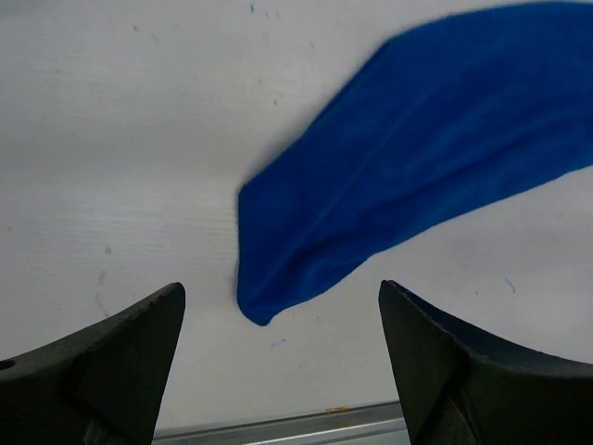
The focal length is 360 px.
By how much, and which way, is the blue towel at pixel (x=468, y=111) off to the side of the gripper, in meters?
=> right by 0.150
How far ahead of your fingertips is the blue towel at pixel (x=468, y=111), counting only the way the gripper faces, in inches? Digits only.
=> 7.6
